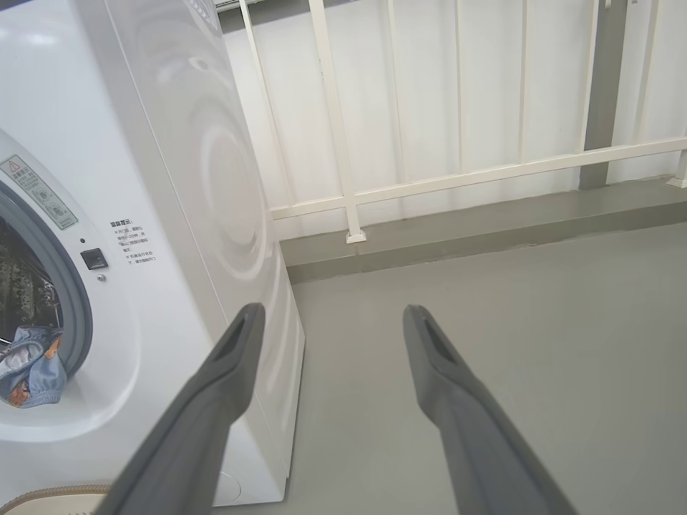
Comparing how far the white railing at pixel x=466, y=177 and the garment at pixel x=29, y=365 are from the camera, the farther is the white railing.
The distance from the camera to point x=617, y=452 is 54.0 cm.
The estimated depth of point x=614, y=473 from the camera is 51.1 cm.
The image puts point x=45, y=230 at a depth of 35.5 cm.
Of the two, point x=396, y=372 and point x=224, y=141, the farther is point x=396, y=372.
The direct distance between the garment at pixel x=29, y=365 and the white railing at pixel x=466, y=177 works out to 128.8 cm.
